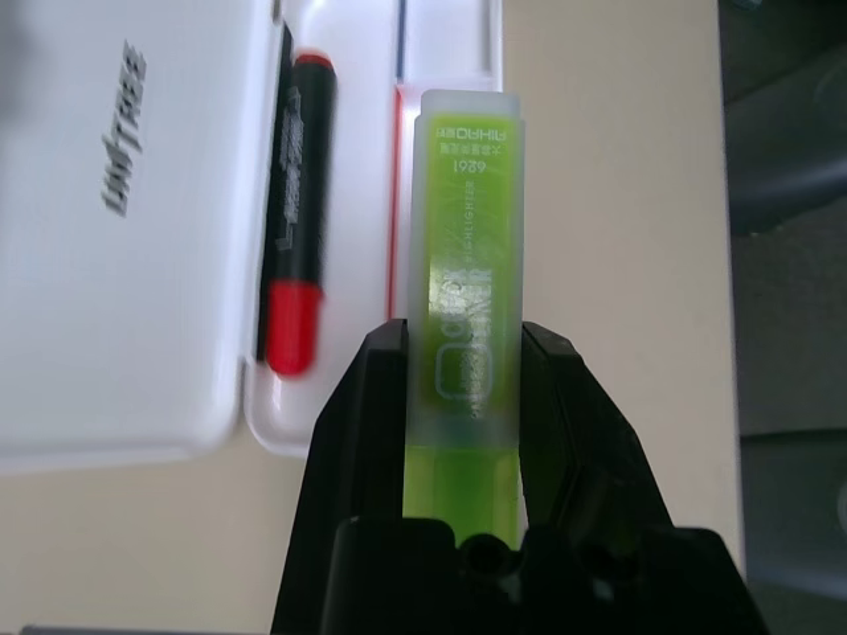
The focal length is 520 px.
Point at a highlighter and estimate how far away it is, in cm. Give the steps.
Location: (466, 298)
Edges: (406, 318), (520, 318)
Span in the image = 520 − 406 = 114 px
Actual span ≈ 2.5 cm
Distance from the camera = focal length × actual span ÷ span in the image = 520 × 2.5 ÷ 114 = 11.4 cm
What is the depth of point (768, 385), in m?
0.810
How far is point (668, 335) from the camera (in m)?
0.173
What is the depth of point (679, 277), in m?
0.176
